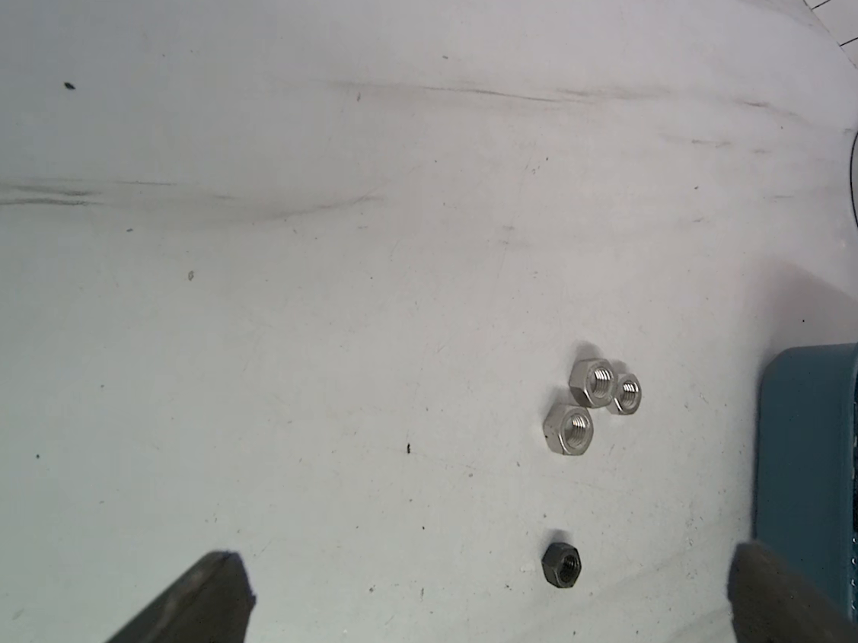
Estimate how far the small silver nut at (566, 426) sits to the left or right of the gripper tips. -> My estimate is 5.5 centimetres right.
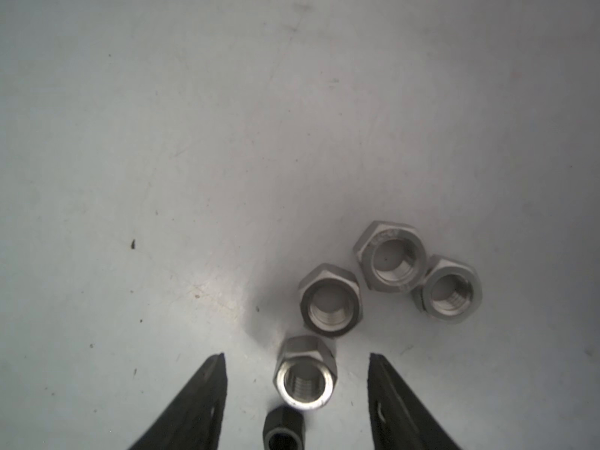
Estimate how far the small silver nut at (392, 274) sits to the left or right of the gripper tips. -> My estimate is 3.6 centimetres right.
